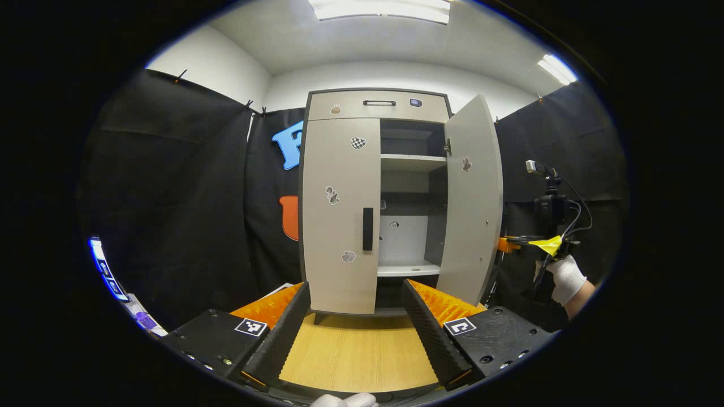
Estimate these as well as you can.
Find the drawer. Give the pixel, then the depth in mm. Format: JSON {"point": [378, 105], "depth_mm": 540}
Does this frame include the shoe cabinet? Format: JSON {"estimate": true}
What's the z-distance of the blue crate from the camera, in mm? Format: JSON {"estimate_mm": null}
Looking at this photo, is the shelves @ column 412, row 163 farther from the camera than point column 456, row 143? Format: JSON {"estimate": true}
